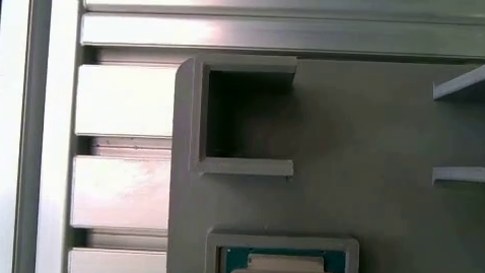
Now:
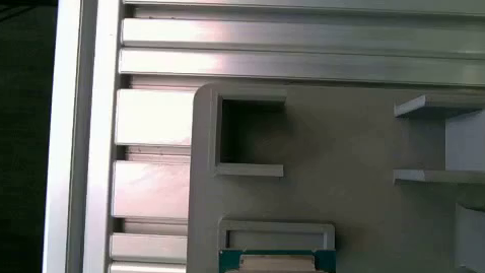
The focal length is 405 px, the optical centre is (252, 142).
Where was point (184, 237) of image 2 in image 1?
[163, 254]
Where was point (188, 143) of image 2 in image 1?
[169, 133]
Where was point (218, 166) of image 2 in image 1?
[205, 162]
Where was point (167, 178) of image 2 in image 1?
[143, 177]
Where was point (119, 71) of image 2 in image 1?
[81, 42]
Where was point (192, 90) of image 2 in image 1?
[174, 66]
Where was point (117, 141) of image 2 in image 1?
[78, 131]
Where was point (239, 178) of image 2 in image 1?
[234, 177]
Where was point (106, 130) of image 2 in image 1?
[64, 116]
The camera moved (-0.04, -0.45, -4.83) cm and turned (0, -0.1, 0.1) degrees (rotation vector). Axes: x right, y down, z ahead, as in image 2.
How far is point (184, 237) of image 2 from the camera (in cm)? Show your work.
In image 1: (163, 254)
Lens distortion: small
Without the rotation = (163, 254) rotated by (0, 0.1, -0.1) degrees = (164, 254)
Disparity in x = 164 - 184 = -20 px
Pixels from centre = 164 - 252 = -88 px
Depth = (focal length * move right - pixels from centre * move ahead) / disparity = (405 * (-0.04) - (-88) * (-4.83)) / (-20) = (-16.2 - 425.04) / (-20) = -441.24 / (-20) = 22.1 cm
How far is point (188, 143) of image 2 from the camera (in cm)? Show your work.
In image 1: (169, 133)
Lens distortion: small
Without the rotation = (169, 133) rotated by (0, 0.1, -0.1) degrees = (170, 133)
Disparity in x = 170 - 188 = -18 px
Pixels from centre = 170 - 252 = -82 px
Depth = (focal length * move right - pixels from centre * move ahead) / disparity = (405 * (-0.04) - (-82) * (-4.83)) / (-18) = (-16.2 - 396.06) / (-18) = -412.26 / (-18) = 22.9 cm
